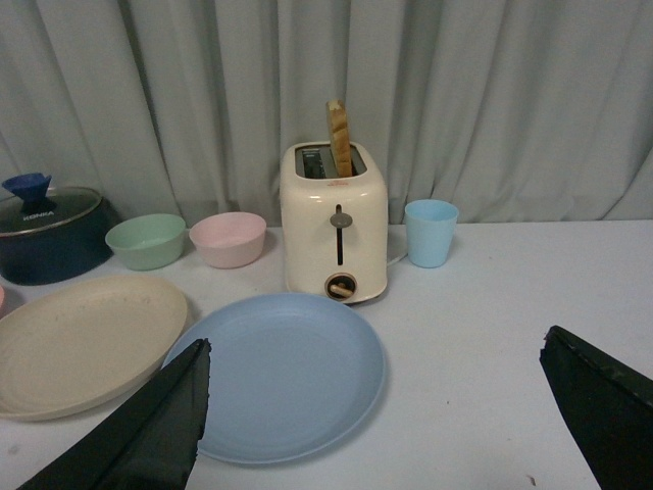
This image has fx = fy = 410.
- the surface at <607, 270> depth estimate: 592 mm.
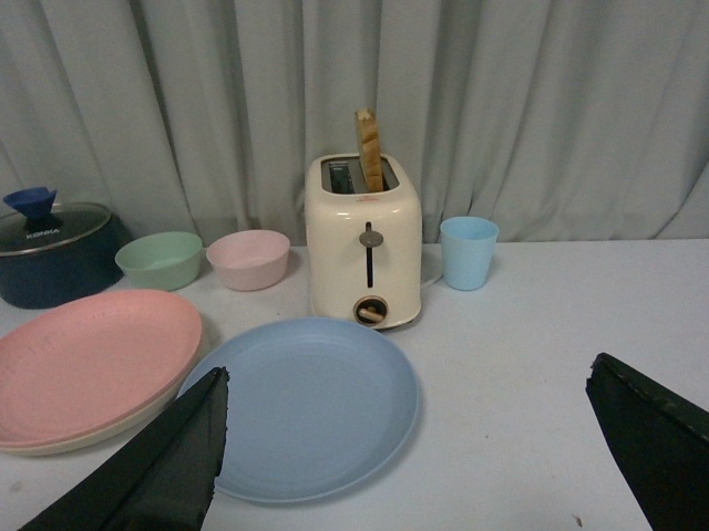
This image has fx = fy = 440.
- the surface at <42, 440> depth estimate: 373 mm.
